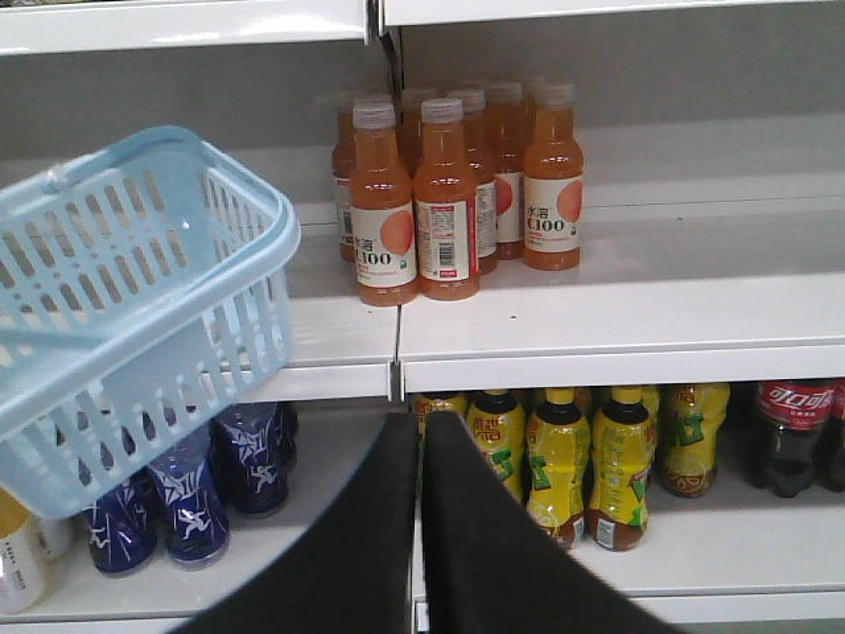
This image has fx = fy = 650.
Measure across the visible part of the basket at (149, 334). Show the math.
True span ≈ 27.9 cm
Opposite edges: (149, 130), (149, 460)
Apparent span = 460 - 130 = 330 px
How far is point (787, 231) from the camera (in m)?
0.79
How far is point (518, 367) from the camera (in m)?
0.57
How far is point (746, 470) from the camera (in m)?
0.83
